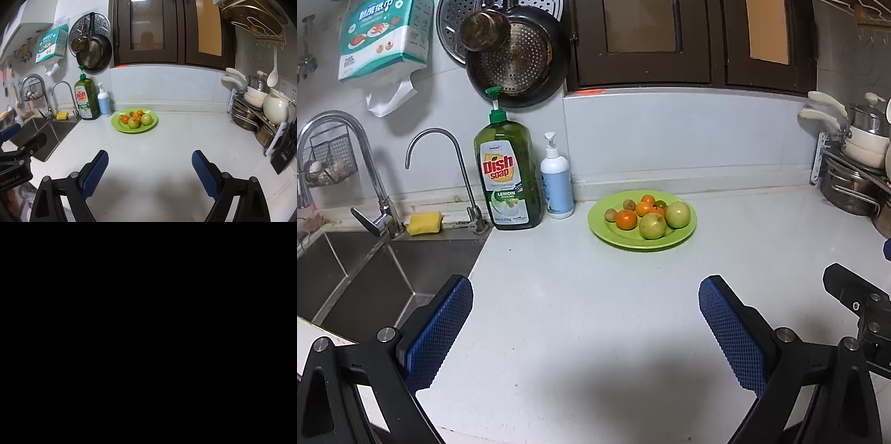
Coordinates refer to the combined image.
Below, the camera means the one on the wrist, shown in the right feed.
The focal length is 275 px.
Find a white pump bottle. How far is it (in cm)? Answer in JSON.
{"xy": [558, 189], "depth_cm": 56.6}
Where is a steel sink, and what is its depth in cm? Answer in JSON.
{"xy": [365, 280], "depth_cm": 49.9}
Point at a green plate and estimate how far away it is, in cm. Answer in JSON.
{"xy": [616, 237], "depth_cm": 49.8}
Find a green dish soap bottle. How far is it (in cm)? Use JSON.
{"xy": [509, 182], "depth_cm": 52.0}
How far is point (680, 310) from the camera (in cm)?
34.7
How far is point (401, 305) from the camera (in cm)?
61.1
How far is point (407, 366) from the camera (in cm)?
5.7
